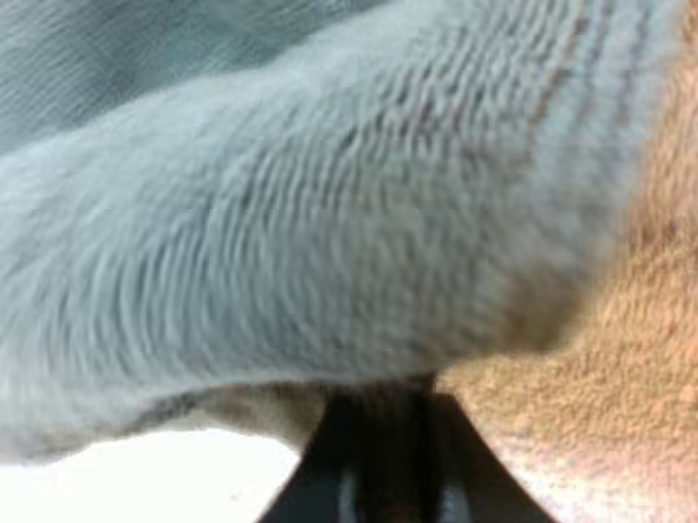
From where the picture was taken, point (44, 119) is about 164 mm away.
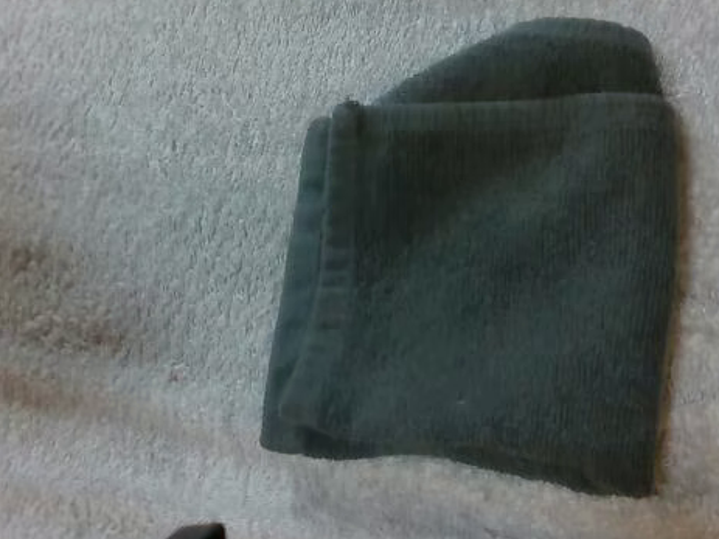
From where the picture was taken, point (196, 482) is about 386 mm away.
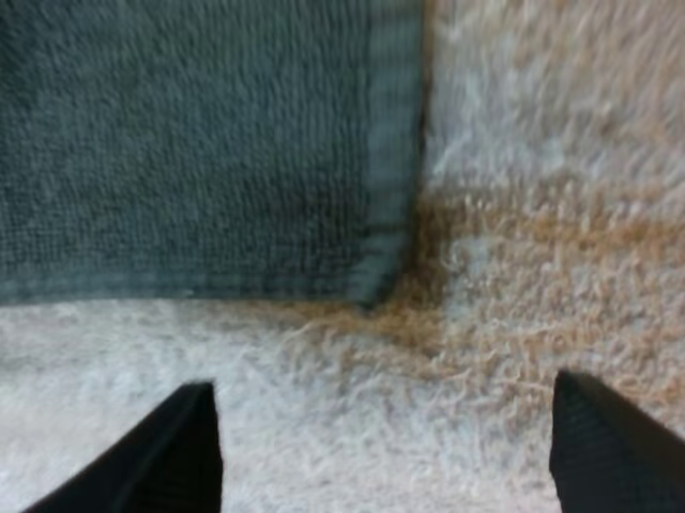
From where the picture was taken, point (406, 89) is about 145 mm away.
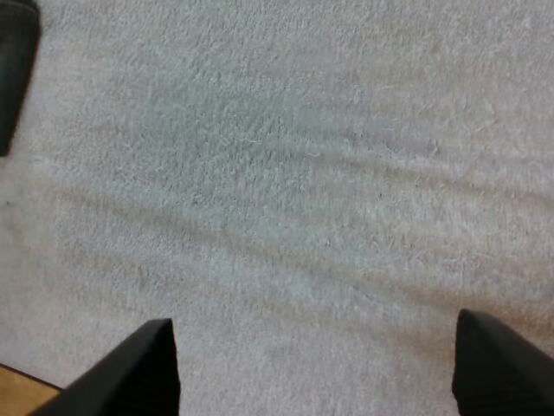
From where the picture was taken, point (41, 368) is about 426 mm away.
